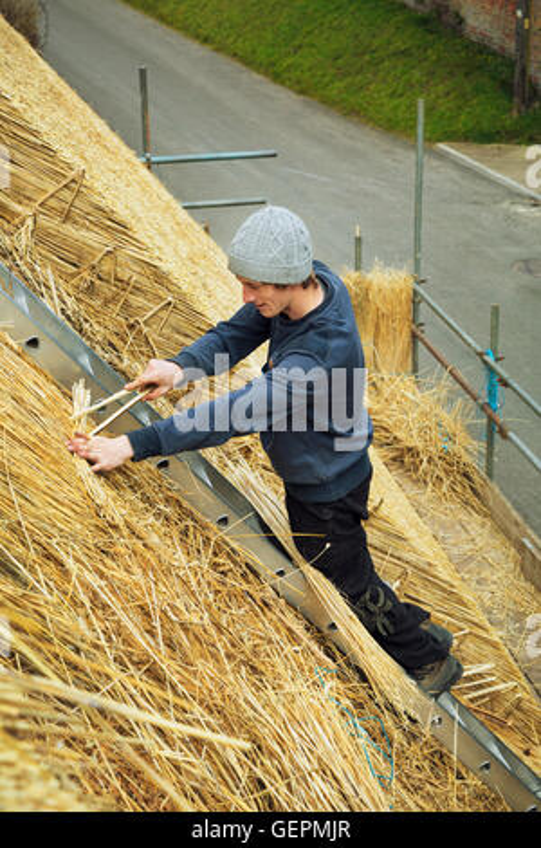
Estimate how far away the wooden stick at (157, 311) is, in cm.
285.7
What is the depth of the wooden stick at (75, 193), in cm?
277.3
